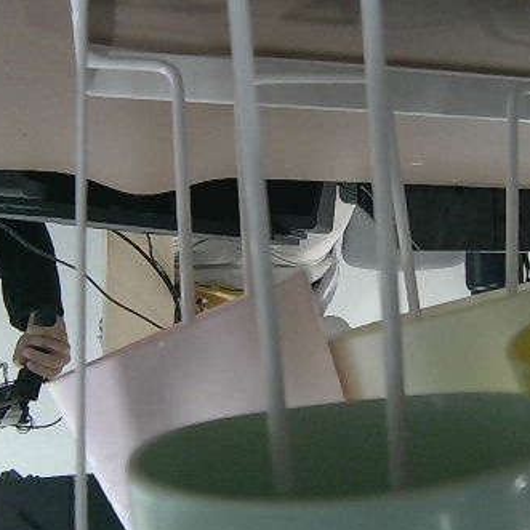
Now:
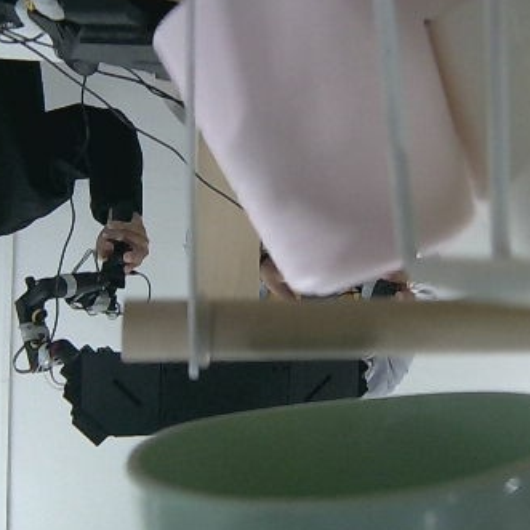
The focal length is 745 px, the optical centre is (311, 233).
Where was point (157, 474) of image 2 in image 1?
on the gripper
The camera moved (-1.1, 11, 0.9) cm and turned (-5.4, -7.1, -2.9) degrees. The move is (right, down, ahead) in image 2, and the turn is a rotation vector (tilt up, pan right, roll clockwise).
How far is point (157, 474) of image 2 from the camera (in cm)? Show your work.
In image 1: it moves with the camera, so can't triangulate
Depth by eye ≈ 14.6 cm
